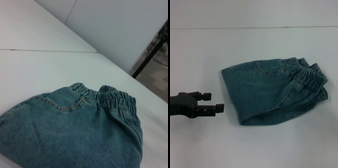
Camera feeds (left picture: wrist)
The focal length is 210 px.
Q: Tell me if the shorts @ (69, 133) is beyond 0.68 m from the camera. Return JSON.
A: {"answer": false}
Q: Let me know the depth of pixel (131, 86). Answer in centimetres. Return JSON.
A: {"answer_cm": 75.1}
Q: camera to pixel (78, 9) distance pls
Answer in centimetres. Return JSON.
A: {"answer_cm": 95.9}
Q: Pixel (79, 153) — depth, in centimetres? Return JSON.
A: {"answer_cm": 27.7}
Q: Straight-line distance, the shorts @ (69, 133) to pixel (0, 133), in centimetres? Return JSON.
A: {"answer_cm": 9.3}
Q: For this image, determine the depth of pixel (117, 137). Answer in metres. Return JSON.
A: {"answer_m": 0.336}
